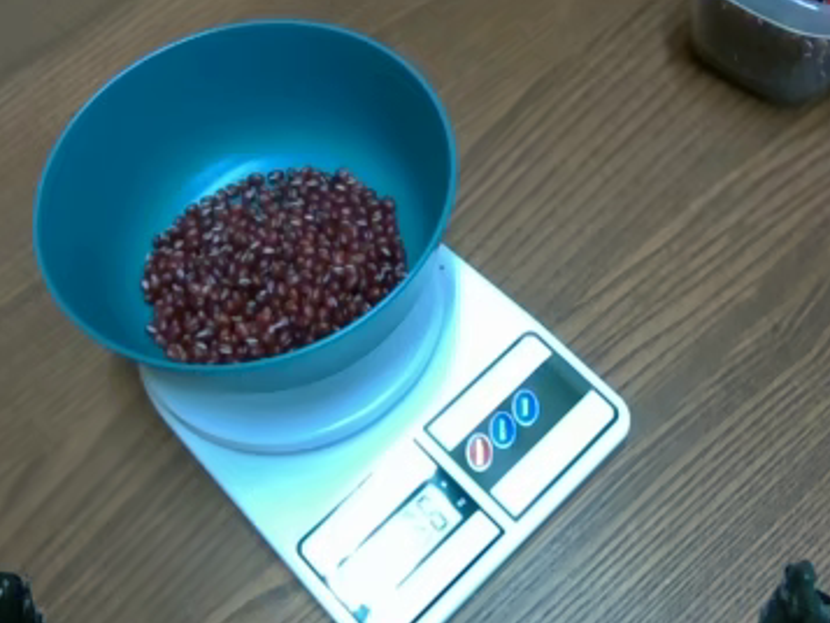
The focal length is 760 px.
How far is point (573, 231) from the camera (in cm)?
39.1
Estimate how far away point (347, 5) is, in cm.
48.5
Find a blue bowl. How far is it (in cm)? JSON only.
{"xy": [273, 94], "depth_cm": 35.4}
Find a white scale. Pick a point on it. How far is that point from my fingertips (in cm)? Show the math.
Where the fingertips would meet: at (400, 617), depth ≈ 9.5 cm
White scale: at (396, 468), depth ≈ 32.1 cm
Ahead = object depth − fingertip depth = 32.1 − 9.5 = 22.6 cm
Right of the fingertips ≈ -0.4 cm
Down from the fingertips ≈ 1.6 cm
Straight-line distance = √(ahead² + right² + down²) = √(22.6² + (-0.4)² + 1.6²) = 22.7 cm
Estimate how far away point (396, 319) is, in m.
0.30
